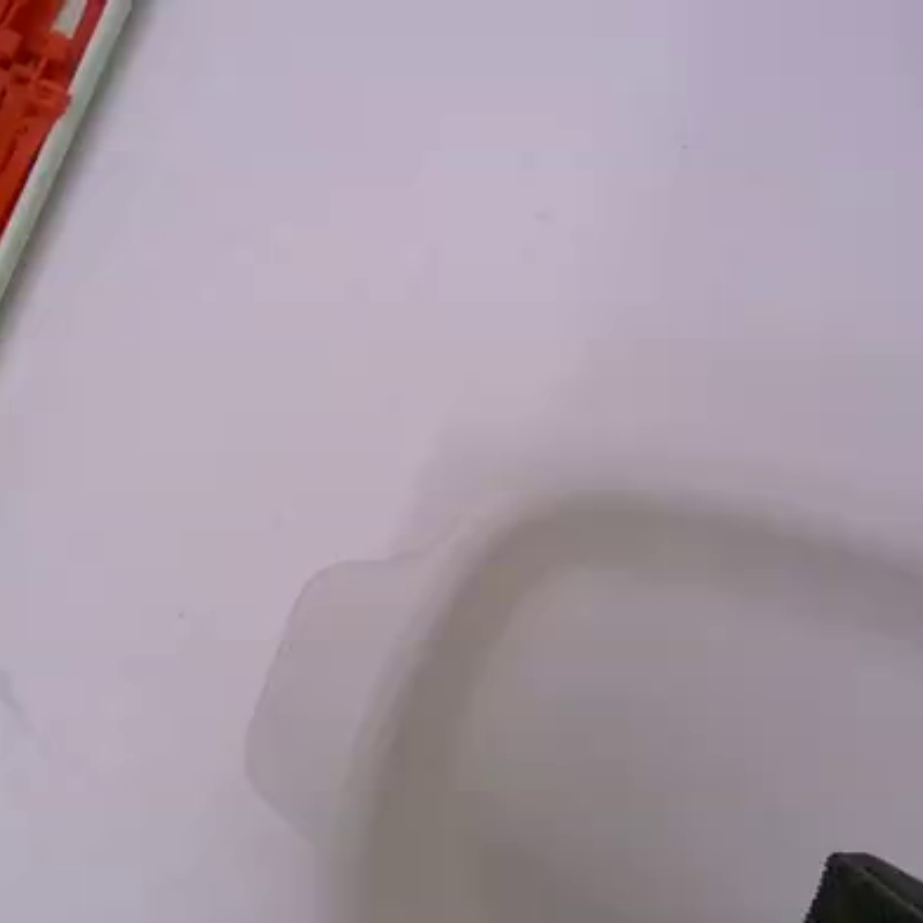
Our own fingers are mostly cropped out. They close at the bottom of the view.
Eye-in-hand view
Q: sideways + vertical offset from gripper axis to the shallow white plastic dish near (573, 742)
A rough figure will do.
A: 50 mm to the right, 66 mm down
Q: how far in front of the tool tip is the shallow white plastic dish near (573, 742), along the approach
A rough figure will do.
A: 120 mm
